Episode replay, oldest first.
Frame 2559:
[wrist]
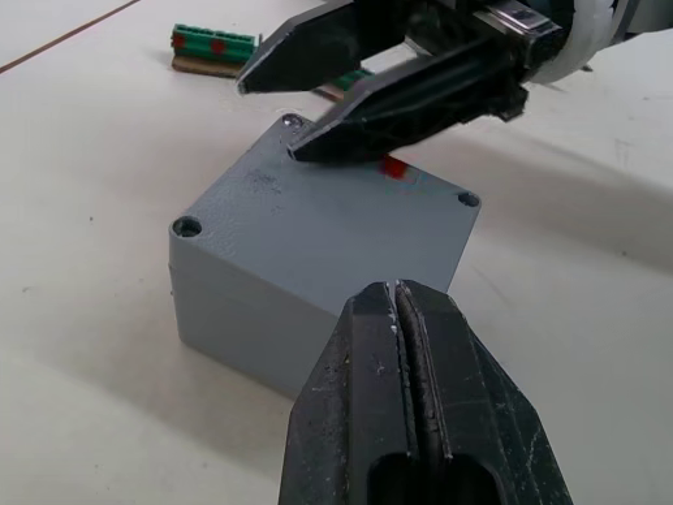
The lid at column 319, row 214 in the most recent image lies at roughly 146 millimeters from the camera.
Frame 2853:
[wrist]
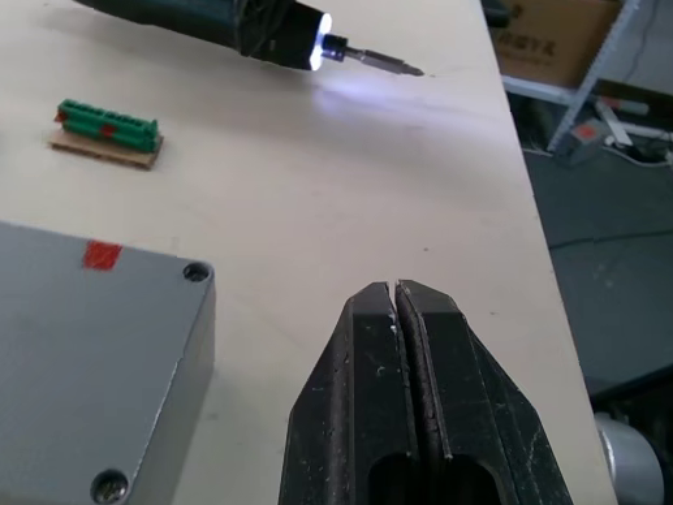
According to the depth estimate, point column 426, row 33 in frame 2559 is 192 millimeters from the camera.
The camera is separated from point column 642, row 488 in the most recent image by 317 millimeters.
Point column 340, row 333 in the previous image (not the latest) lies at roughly 77 millimeters from the camera.
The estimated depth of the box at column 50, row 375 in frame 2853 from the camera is 124 millimeters.
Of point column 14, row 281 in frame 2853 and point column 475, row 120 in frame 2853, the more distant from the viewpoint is point column 475, row 120 in frame 2853.
